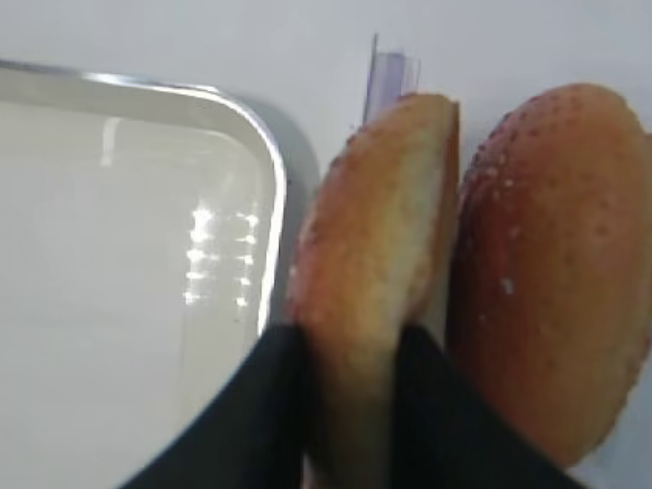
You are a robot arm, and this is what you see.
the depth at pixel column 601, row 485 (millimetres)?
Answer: 242
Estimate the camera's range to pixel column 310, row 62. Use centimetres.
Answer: 24
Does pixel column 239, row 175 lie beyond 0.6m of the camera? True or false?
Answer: false
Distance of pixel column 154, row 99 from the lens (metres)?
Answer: 0.23
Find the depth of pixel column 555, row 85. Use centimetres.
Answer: 24
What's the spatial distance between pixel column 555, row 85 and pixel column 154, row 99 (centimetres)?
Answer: 13
